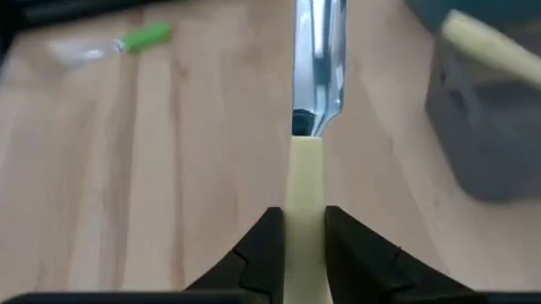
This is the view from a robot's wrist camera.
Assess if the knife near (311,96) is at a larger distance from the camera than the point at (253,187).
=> Nope.
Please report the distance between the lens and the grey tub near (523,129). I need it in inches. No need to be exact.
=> 12in.
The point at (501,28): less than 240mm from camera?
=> Nope.
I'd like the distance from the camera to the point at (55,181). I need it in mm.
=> 323mm.
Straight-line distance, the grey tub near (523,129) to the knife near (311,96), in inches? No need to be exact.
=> 11in.
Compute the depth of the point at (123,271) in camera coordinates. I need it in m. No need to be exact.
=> 0.26m.
